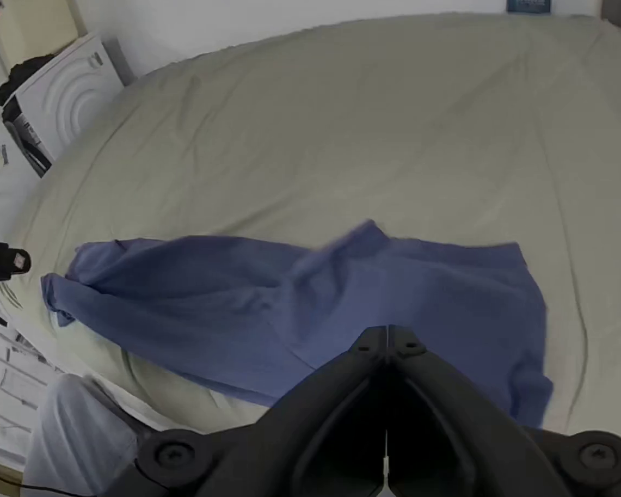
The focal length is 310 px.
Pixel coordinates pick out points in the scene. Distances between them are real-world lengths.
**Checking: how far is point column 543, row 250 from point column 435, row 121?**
Around 11.9in.

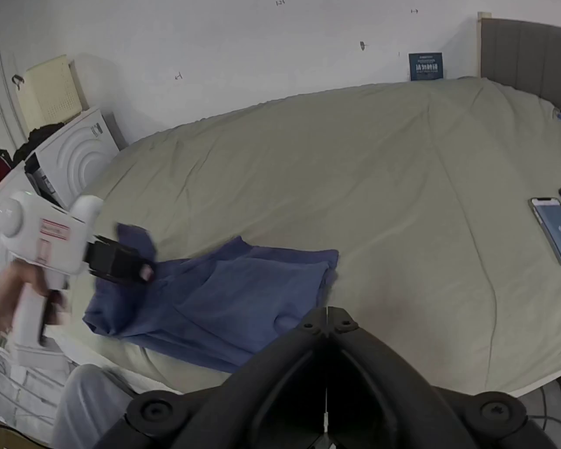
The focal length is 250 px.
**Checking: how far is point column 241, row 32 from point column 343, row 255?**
Around 46.6in.

